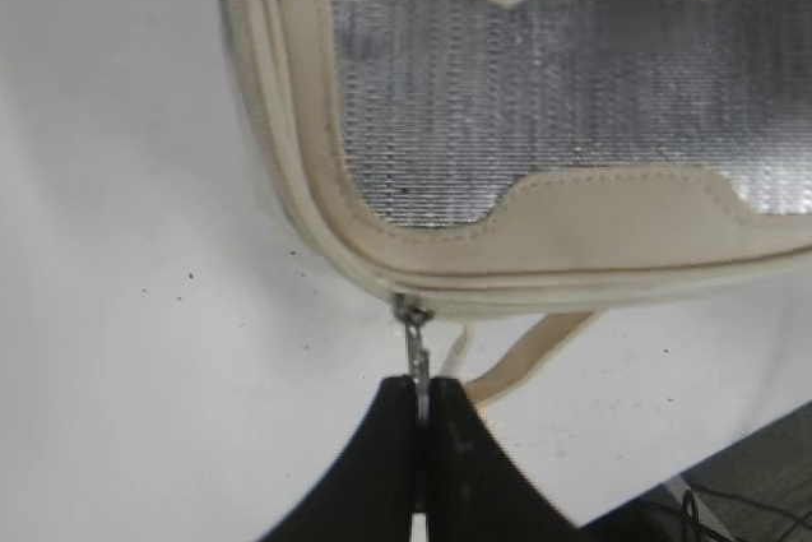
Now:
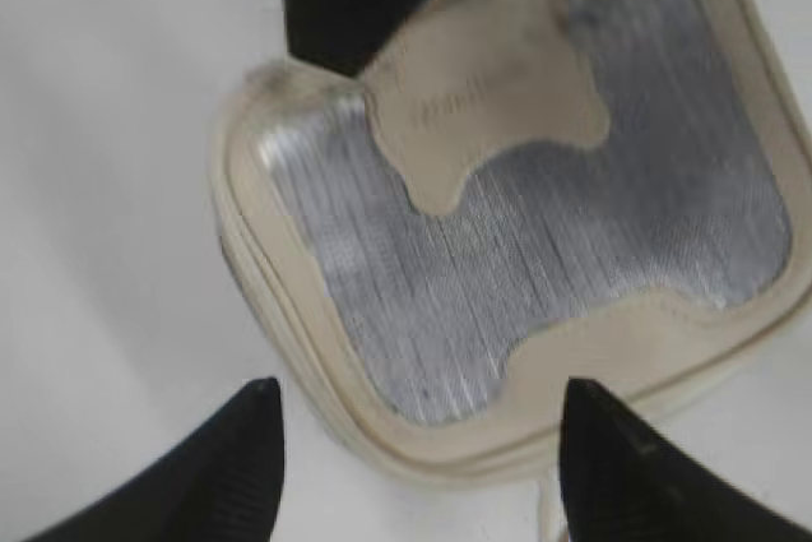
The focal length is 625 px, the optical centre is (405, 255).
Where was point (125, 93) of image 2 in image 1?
out of view
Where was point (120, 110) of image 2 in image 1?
out of view
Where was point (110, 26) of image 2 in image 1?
out of view
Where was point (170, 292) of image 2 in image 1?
[102, 106]
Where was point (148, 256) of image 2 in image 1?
[81, 56]
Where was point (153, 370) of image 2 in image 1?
[66, 193]
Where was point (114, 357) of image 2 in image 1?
[17, 167]
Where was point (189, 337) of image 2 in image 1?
[118, 165]
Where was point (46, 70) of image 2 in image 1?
out of view
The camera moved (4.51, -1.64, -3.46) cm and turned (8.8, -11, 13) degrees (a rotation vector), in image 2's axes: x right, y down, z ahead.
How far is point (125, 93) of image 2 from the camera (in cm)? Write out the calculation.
Match in image 1: out of view, so can't triangulate
Depth by eye ≈ 37.8 cm
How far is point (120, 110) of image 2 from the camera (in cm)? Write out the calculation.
Match in image 1: out of view, so can't triangulate
Depth by eye ≈ 37.7 cm
